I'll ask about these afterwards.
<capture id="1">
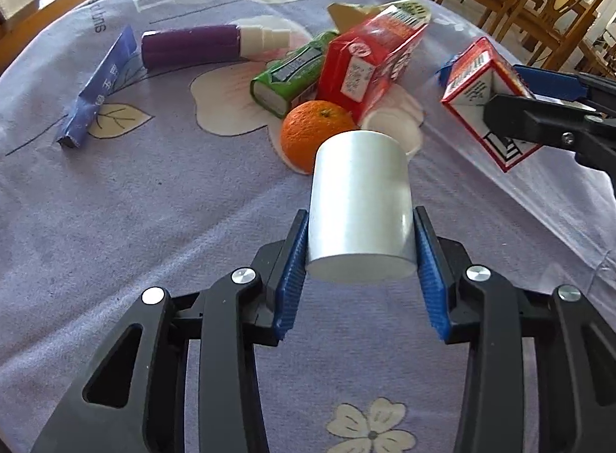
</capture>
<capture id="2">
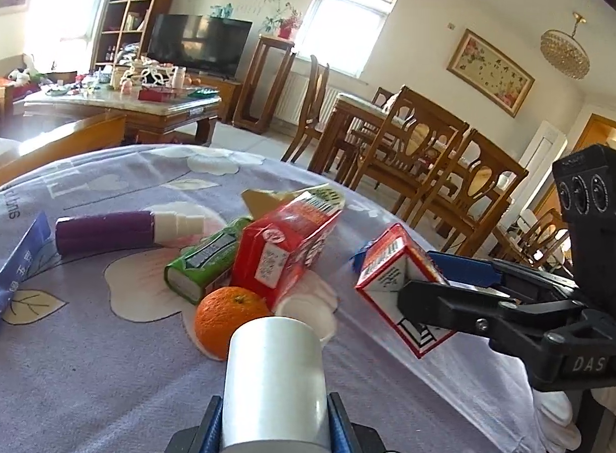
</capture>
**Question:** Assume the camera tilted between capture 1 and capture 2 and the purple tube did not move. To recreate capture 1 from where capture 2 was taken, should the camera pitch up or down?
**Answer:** Down.

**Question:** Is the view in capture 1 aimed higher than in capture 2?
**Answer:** No.

